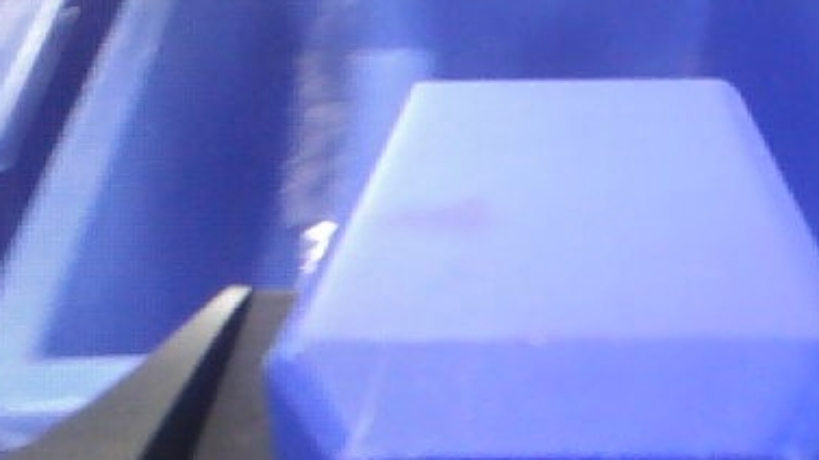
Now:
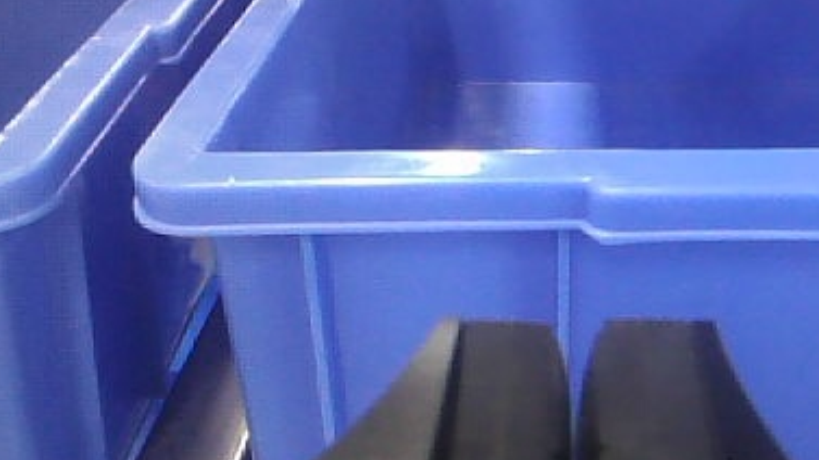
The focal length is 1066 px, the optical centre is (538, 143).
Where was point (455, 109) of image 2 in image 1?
[295, 86]
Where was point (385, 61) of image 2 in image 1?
[221, 87]
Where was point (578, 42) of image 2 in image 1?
[420, 16]
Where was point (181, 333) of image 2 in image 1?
hidden
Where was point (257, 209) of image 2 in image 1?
hidden
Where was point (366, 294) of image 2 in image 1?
out of view
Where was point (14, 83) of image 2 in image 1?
out of view
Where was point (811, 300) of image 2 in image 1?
hidden
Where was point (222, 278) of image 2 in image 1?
out of view
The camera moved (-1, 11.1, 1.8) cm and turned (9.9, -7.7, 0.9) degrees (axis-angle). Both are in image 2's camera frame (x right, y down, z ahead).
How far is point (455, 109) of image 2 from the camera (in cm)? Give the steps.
Same point in image 1: (295, 86)
Lens distortion: small
With the camera's turn undone = (295, 86) rotated by (-9.9, 7.7, -0.9) degrees = (442, 273)
Parallax in y = 273 - 109 = 164 px
Pixels from centre = 273 - 143 = 130 px
Depth = (focal length * move down - pixels from centre * move ahead) / parallax = (1066 * 11.1 - 130 * 1.8) / 164 = (11832.6 - 234) / 164 = 11598.6 / 164 = 70.7 cm
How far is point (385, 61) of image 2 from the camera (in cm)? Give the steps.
Same point in image 1: (221, 87)
Lens distortion: small
With the camera's turn undone = (221, 87) rotated by (-9.9, 7.7, -0.9) degrees = (371, 275)
Parallax in y = 275 - 61 = 214 px
Pixels from centre = 275 - 143 = 132 px
Depth = (focal length * move down - pixels from centre * move ahead) / parallax = (1066 * 11.1 - 132 * 1.8) / 214 = (11832.6 - 237.6) / 214 = 11595 / 214 = 54.2 cm
